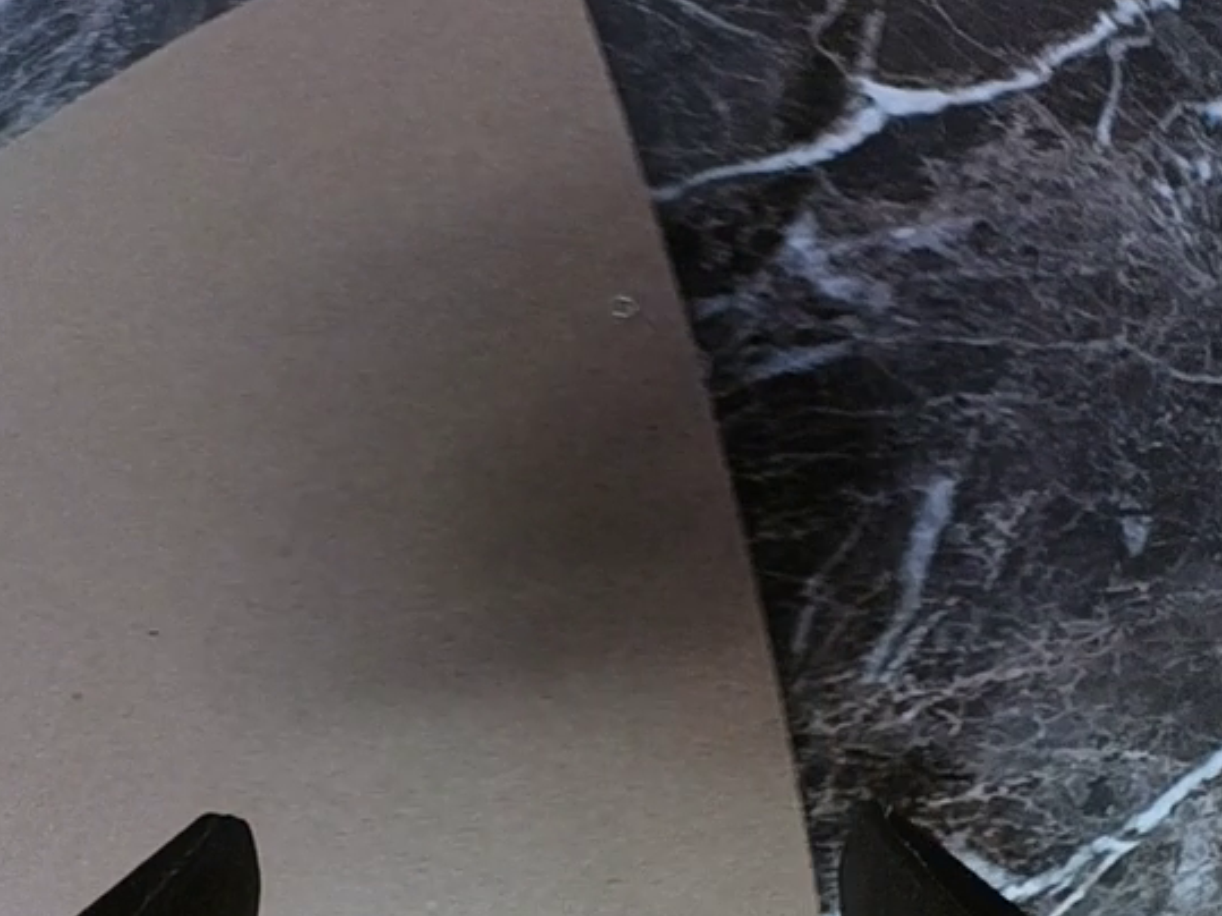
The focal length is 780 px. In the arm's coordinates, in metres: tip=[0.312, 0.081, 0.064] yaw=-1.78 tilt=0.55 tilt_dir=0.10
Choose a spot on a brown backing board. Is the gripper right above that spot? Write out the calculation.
Brown backing board: at (282, 497)
Going straight down, the gripper lands at: (600, 757)
Gap right in the picture ≈ -0.068 m
Gap up in the picture ≈ 0.051 m
Picture right, in the arm's axes = (cos(yaw), sin(yaw)) = (cos(-1.78), sin(-1.78)) = (-0.208, -0.978)
Picture up, in the arm's axes = (-sin(yaw), cos(yaw)) = (0.978, -0.208)
Move = gap right · picture right + gap up · picture up = -0.068 · (-0.208, -0.978) + 0.051 · (0.978, -0.208) = (0.064, 0.056) m
New position = tip + move = (0.312, 0.081) + (0.064, 0.056) = (0.376, 0.137) m
Length of the move = √(0.064² + 0.056²) = 0.085 m
Lined up (within 0.02 m)? 0.085 ≥ 0.02, so no
